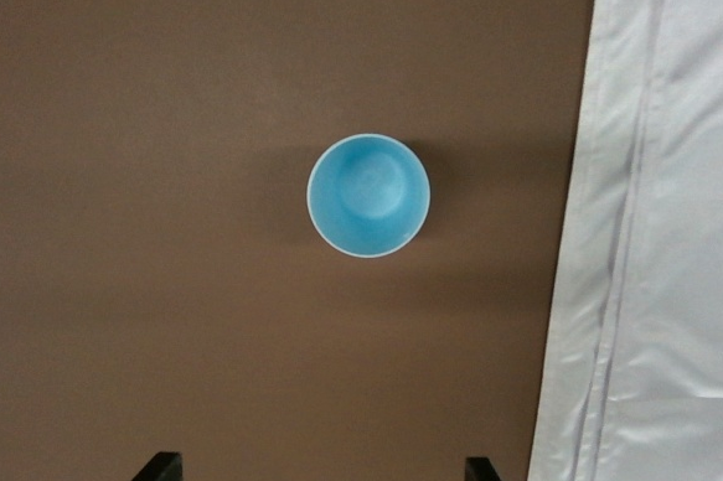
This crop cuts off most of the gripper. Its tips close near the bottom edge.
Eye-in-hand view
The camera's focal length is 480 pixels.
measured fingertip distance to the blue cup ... 257 millimeters.
